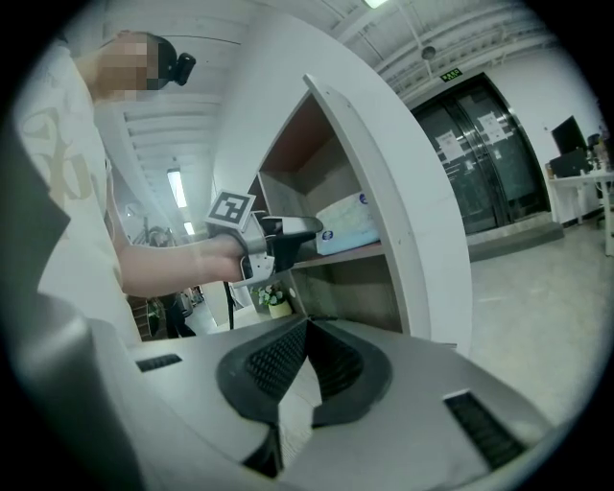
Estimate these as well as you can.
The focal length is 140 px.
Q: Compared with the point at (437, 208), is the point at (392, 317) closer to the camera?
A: nope
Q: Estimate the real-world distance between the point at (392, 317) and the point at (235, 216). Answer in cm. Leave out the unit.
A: 40.9
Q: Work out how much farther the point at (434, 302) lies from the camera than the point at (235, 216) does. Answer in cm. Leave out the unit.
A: 3.6
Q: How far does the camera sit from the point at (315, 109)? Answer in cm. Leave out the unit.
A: 21.7
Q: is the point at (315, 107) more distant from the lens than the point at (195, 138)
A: nope
